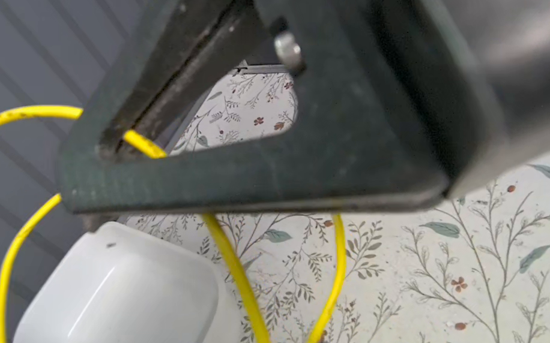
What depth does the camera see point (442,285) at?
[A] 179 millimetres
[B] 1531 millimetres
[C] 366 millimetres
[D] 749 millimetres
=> [C]
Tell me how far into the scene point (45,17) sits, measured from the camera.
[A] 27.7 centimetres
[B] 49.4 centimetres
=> [B]
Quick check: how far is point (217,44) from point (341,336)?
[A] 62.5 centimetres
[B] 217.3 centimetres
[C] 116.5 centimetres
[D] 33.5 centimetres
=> [D]
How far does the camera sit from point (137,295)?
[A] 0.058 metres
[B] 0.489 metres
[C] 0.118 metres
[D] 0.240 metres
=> [B]
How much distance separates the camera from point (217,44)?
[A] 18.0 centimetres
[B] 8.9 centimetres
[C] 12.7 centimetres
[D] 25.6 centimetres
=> [B]
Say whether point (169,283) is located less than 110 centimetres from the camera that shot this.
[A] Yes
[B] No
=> [A]
